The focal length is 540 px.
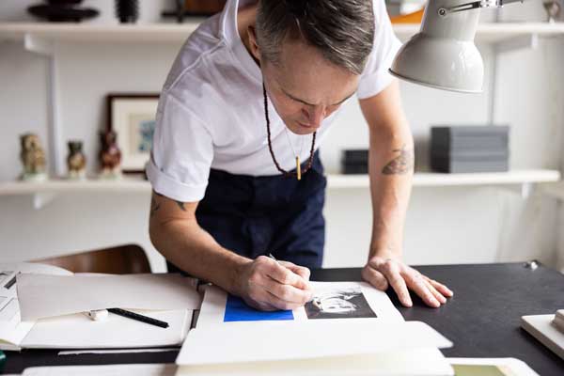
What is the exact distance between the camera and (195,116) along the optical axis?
1080 mm

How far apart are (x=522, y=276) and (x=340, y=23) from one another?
617 millimetres

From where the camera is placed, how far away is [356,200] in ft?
7.74

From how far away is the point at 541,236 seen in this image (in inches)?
98.7

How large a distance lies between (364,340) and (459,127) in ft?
5.19

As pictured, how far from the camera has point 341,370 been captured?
0.66 metres

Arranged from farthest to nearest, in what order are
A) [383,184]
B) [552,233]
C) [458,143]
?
[552,233]
[458,143]
[383,184]

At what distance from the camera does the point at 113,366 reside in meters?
0.71

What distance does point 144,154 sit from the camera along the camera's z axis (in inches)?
85.1

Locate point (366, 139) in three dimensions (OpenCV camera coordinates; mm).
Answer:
(357, -206, 2301)

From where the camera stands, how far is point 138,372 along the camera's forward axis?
692 mm

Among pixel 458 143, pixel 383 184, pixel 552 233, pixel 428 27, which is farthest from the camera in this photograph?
pixel 552 233

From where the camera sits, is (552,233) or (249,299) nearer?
(249,299)

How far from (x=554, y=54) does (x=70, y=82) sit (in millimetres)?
2031

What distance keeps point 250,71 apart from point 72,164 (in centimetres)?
113

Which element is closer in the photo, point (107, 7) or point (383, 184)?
point (383, 184)

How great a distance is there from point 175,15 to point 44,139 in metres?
0.72

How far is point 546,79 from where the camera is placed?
2373 millimetres

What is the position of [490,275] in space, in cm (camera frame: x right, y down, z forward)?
(41, 17, 106)

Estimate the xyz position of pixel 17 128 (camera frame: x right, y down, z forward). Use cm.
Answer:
(-105, -24, 216)

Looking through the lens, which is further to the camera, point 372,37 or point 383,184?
point 383,184

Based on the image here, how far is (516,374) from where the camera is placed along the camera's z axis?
68 cm

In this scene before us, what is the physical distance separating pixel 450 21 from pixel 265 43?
0.96 feet
